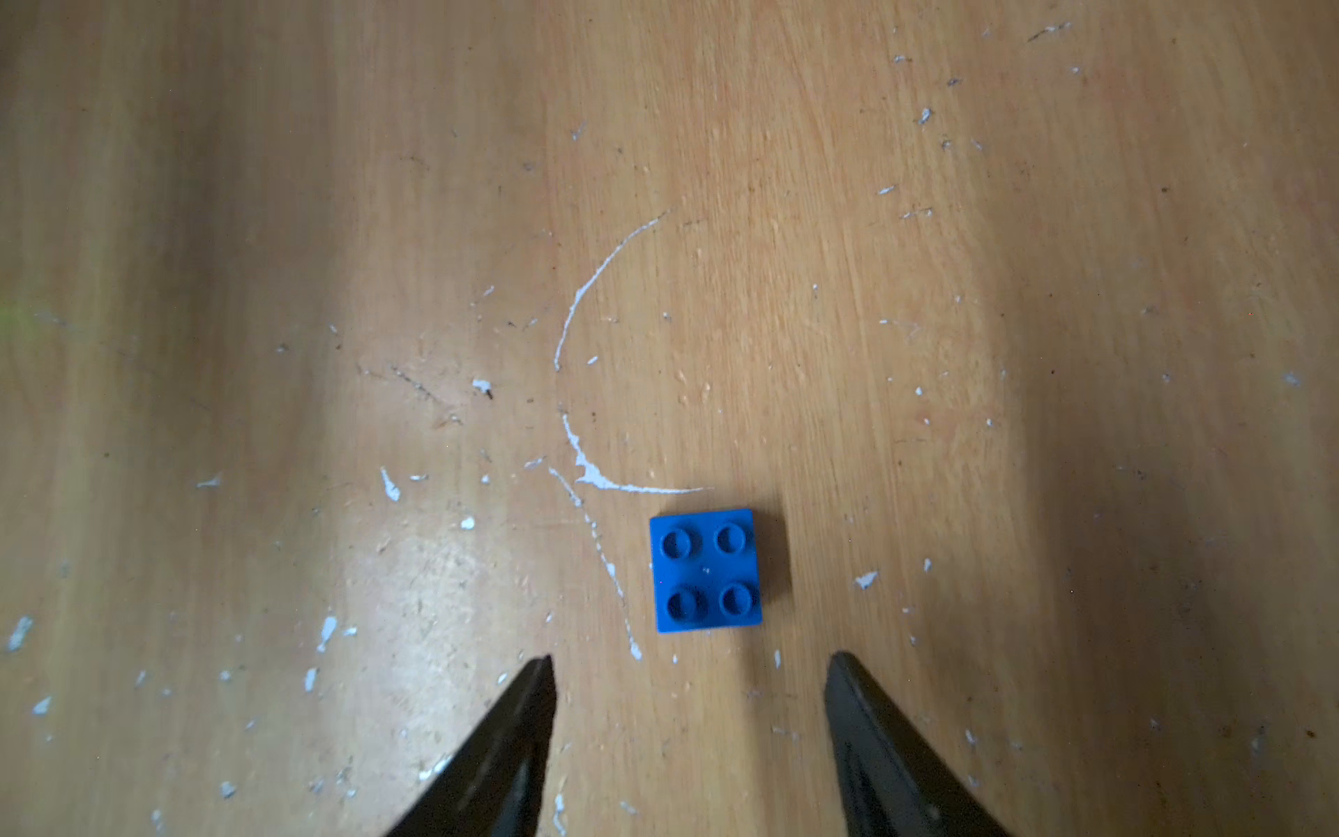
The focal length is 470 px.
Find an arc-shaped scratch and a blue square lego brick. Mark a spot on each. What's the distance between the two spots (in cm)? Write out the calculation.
Arc-shaped scratch: at (579, 296), depth ≈ 17.2 cm
Blue square lego brick: at (705, 570), depth ≈ 13.8 cm
Difference in the image plane ≈ 9.4 cm
Depth difference = 17.2 − 13.8 = 3.4 cm
Straight-line distance = √(difference in the image plane² + depth difference²) = √(9.4² + 3.4²) = 10.0 cm
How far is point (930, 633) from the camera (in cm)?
15.2
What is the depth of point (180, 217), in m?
0.18
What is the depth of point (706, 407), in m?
0.17
